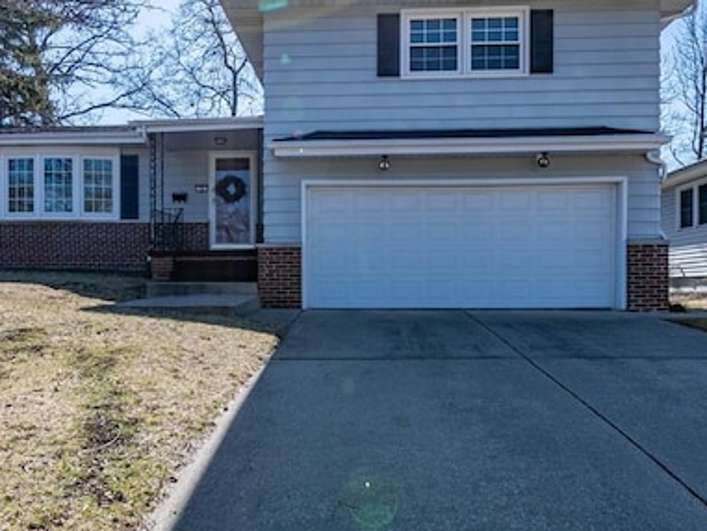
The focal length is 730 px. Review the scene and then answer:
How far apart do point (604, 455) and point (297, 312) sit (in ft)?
23.5

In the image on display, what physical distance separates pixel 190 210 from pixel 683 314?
10147mm

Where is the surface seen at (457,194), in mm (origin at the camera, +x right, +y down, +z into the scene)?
(1649, -1134, 11878)

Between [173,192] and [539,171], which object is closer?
[539,171]

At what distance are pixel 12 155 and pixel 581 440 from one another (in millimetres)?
15138

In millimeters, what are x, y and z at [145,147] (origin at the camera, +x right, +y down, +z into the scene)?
(-4642, -2618, 16231)

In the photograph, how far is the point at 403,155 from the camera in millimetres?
11469

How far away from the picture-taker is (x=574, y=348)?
318 inches

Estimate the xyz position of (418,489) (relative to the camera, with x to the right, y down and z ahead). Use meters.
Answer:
(0.35, 1.22, 3.94)

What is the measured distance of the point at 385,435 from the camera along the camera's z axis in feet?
15.9

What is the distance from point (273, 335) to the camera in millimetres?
8760

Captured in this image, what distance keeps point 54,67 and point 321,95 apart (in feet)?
48.3

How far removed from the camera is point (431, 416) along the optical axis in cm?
528

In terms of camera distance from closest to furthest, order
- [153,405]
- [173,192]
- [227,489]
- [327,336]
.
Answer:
[227,489]
[153,405]
[327,336]
[173,192]

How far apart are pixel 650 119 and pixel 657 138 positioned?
1.00 meters

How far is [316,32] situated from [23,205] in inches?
326

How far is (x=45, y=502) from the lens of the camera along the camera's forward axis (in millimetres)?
3472

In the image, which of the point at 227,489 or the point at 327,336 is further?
the point at 327,336

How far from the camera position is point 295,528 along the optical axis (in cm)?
348

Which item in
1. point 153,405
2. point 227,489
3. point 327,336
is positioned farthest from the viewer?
point 327,336

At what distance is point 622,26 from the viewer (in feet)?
40.3

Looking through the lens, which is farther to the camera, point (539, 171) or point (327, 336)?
point (539, 171)

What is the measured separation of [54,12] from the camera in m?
7.14
